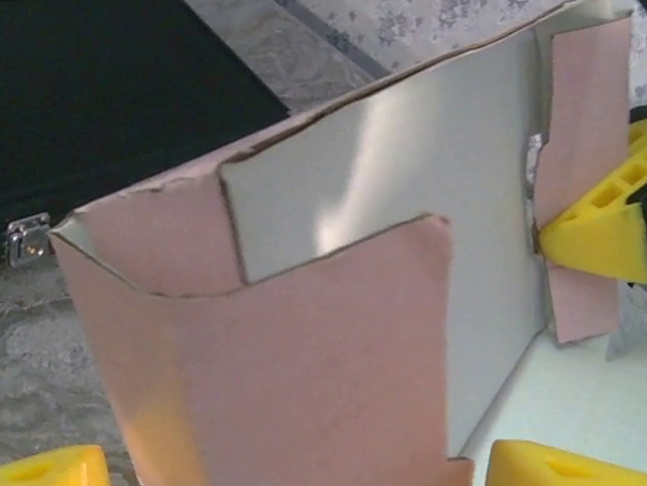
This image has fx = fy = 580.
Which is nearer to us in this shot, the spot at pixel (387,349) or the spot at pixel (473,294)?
the spot at pixel (387,349)

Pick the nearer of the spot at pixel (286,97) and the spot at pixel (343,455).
the spot at pixel (343,455)

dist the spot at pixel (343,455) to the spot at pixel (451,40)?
0.755m

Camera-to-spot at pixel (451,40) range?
0.750m

